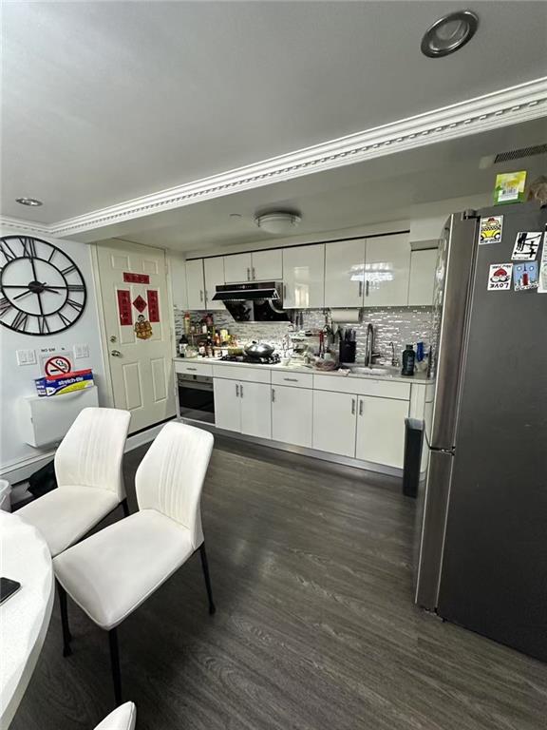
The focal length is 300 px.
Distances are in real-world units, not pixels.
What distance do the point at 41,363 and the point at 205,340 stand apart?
1841 millimetres

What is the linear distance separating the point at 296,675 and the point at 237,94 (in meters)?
2.30

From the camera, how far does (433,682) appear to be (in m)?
1.21

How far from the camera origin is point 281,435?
10.4 ft

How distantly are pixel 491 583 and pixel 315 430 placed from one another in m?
1.77

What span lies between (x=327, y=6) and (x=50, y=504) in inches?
90.4

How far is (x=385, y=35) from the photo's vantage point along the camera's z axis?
885 mm

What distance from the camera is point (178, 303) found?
3836 mm

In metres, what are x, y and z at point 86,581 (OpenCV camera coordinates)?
(-0.71, 0.83, 1.14)

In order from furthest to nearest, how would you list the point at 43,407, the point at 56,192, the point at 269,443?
the point at 269,443 → the point at 43,407 → the point at 56,192

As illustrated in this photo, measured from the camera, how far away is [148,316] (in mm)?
3541

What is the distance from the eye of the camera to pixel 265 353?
3375mm

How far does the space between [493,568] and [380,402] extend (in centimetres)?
143

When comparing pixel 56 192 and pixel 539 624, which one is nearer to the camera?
pixel 539 624

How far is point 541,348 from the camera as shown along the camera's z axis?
1100 millimetres

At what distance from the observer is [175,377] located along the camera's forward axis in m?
3.88

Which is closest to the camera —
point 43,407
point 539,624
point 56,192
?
point 539,624

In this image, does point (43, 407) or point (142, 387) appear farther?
point (142, 387)

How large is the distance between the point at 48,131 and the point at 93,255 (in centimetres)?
182

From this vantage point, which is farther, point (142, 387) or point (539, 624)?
point (142, 387)

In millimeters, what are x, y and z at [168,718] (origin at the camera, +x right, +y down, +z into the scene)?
(-387, 1301, 1102)

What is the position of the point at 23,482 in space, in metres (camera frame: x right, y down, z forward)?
(-2.17, 1.02, 2.60)

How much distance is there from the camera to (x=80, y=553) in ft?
4.14
